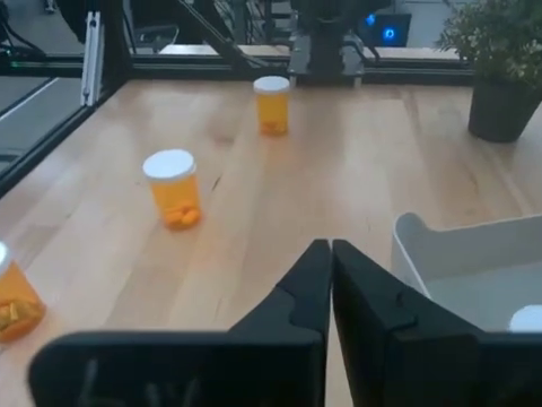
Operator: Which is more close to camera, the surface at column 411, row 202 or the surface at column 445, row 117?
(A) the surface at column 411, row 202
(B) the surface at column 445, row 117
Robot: A
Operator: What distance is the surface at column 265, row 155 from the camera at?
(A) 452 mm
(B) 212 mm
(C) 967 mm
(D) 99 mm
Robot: A
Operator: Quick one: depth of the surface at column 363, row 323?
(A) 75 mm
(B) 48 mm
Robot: A
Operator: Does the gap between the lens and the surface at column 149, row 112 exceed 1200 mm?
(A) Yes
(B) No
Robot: B
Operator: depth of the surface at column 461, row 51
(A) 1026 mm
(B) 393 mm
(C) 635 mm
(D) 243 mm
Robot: B
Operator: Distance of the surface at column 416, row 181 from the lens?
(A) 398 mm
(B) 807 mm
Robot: A
